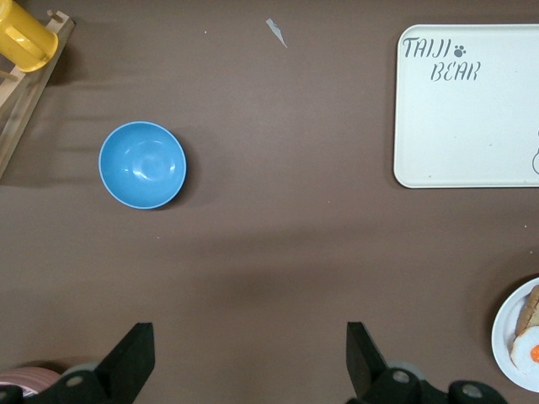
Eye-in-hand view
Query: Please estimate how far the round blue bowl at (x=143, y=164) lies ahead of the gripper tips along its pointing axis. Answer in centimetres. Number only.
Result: 38.2
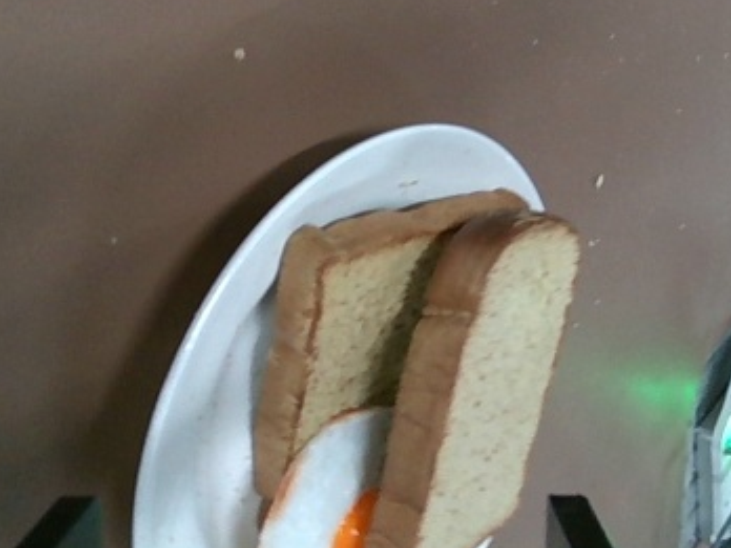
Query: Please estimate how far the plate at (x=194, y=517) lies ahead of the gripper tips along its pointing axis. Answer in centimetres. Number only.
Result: 9.7
